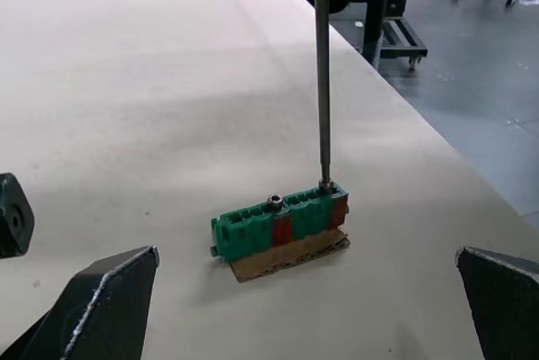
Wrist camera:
Prompt: Camera distance of the small green-and-brown terminal block?
Response: 0.141 m.

Prompt: Give me a length estimate for the small green-and-brown terminal block.
Response: 0.048 m.

